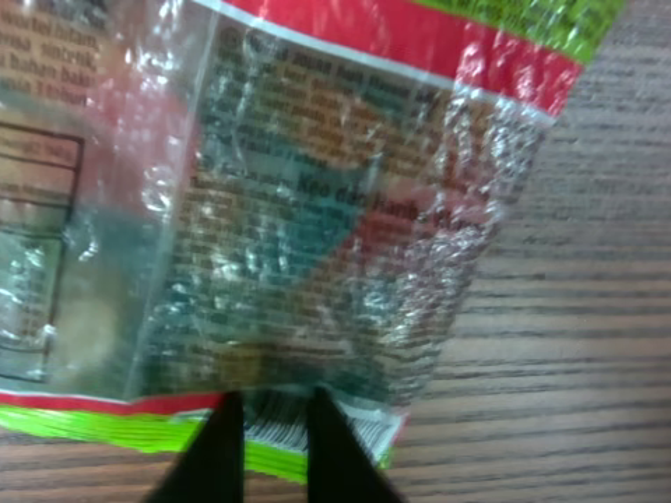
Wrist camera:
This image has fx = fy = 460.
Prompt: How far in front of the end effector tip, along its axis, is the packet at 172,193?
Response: 8 mm

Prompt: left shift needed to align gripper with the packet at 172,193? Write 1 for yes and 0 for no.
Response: 1

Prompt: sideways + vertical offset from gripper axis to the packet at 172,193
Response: 18 mm left / 45 mm up

